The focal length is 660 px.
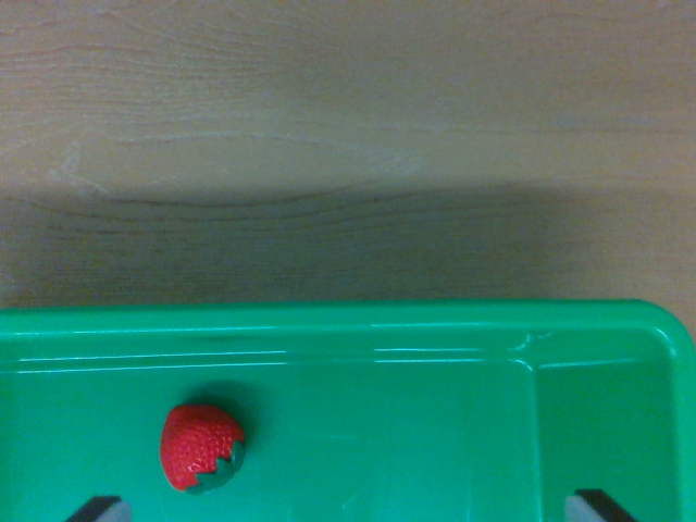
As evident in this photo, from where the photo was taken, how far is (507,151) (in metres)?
0.409

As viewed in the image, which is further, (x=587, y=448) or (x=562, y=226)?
(x=562, y=226)

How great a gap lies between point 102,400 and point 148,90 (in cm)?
18.6

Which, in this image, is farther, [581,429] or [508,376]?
[508,376]

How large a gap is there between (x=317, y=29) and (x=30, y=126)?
181mm

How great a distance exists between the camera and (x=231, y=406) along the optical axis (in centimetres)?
39.2

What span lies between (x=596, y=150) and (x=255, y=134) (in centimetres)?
20.9

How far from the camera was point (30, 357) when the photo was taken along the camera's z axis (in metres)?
0.388

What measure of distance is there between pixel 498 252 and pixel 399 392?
104mm

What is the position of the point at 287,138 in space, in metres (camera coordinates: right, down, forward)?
(-0.040, -0.079, 0.404)

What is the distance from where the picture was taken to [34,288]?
39.6 cm

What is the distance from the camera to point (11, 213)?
398 millimetres

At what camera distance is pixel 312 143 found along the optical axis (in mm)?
405

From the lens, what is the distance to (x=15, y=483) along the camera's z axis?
1.265 ft

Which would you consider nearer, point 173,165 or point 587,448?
point 587,448

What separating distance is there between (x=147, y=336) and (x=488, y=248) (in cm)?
21.6

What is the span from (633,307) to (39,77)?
353mm

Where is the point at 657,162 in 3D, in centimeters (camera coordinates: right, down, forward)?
(18.7, -6.5, 41.1)

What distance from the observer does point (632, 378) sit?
0.300 metres

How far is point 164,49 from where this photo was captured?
15.91 inches

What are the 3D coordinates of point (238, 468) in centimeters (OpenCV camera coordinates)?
(-6.2, 10.9, 36.4)
